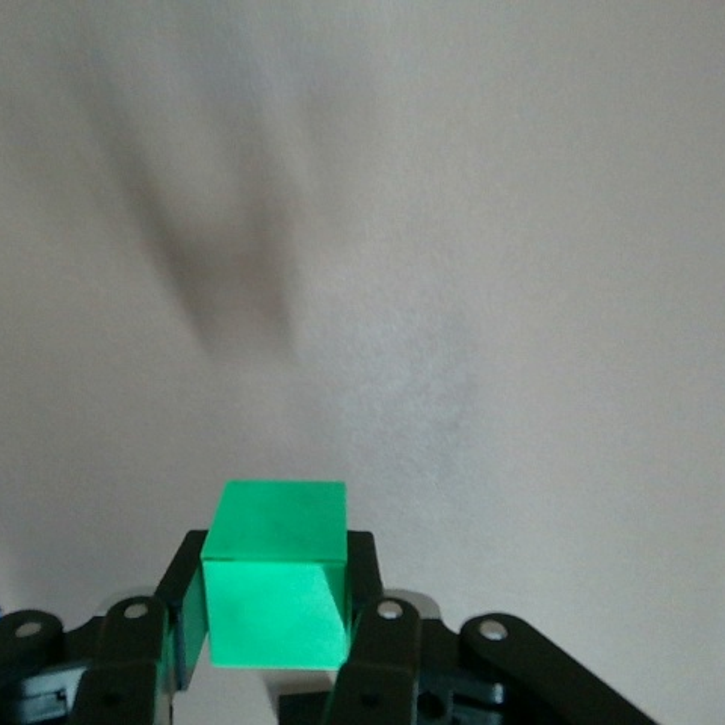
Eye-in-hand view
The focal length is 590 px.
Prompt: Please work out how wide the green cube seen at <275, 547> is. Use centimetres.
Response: 3.3

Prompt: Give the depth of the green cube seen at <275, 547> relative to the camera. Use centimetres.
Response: 13.7

